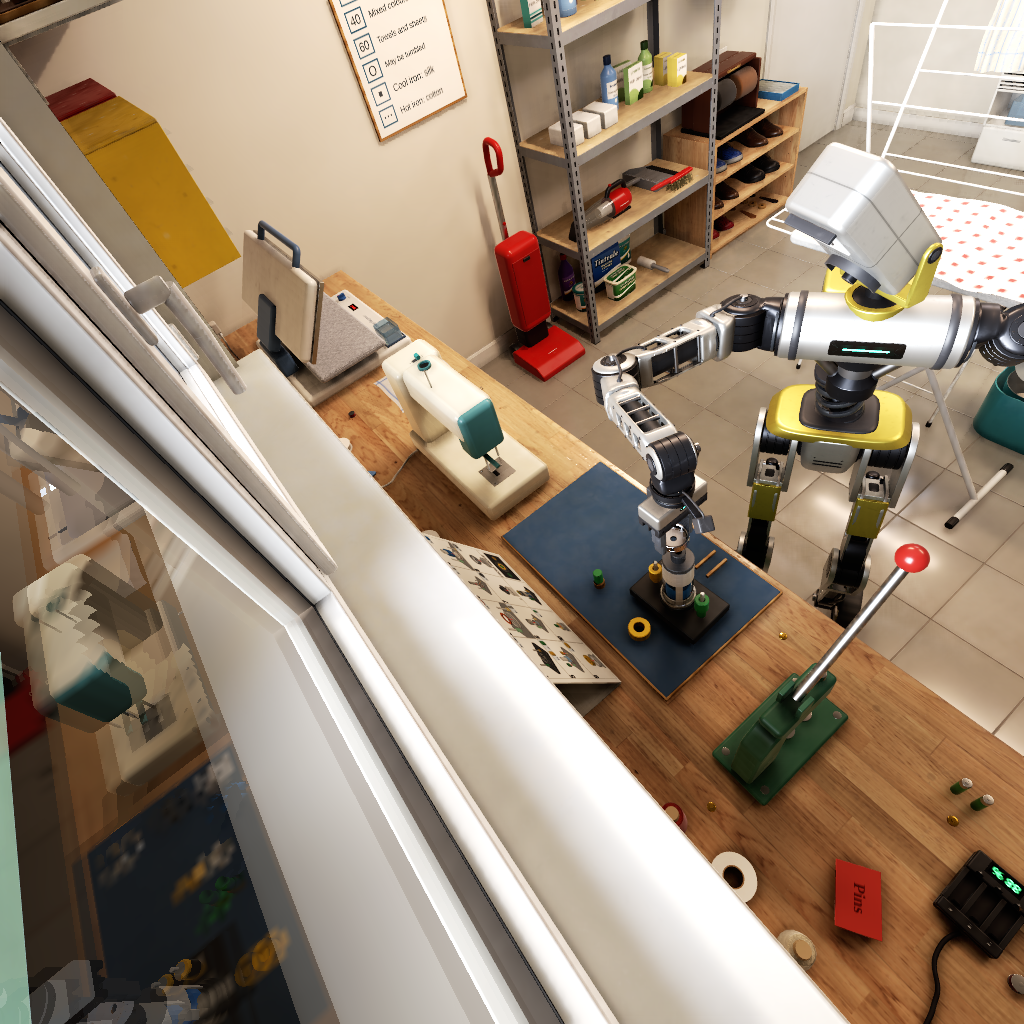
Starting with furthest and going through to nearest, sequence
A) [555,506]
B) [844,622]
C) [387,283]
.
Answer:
1. [387,283]
2. [844,622]
3. [555,506]

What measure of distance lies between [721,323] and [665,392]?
1.774 meters

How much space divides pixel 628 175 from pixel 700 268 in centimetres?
68.6

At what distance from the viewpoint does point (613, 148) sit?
299.5cm

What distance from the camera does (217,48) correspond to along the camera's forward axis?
1872 millimetres

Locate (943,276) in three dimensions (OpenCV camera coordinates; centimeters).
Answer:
(118.9, -64.9, 157.9)

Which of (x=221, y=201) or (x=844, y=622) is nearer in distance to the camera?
(x=844, y=622)

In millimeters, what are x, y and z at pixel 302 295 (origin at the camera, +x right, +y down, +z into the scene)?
(-612, -633, 1676)

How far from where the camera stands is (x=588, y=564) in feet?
4.235

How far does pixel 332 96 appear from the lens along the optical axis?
2133mm

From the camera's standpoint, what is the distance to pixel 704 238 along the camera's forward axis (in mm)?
3334

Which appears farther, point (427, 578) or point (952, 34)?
point (952, 34)

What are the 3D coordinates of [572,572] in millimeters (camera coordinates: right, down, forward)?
(136, 136, 1288)

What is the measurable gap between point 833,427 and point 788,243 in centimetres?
259.9

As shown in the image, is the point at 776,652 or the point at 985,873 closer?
the point at 985,873

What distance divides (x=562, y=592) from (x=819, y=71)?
416.6 centimetres

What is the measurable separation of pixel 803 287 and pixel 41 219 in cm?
338.2

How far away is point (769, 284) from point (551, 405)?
4.613ft

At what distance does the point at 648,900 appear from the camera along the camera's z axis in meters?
0.524

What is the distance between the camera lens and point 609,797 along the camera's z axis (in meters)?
0.582

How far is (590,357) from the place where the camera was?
309.8 cm

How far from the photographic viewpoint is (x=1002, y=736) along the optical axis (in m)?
1.654

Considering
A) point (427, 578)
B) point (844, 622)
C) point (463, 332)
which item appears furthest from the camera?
point (463, 332)
